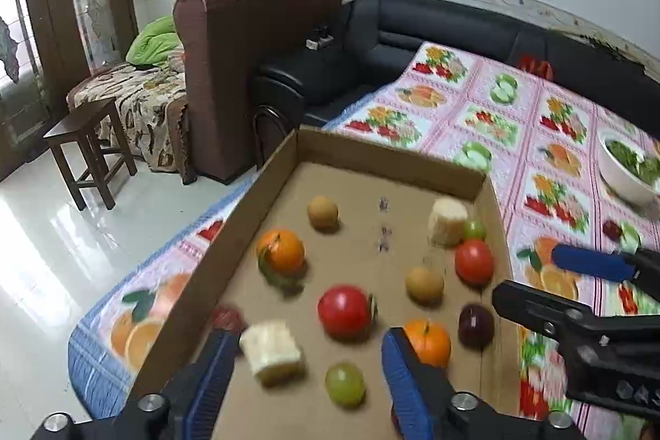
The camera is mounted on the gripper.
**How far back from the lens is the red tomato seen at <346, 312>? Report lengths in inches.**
8.0

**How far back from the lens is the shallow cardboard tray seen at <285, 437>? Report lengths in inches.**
6.9

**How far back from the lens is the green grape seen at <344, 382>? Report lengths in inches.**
7.1

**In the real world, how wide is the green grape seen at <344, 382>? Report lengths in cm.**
2.2

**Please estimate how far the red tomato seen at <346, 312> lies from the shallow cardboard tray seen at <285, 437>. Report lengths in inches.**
3.3

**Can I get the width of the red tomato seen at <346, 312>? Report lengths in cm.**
3.7

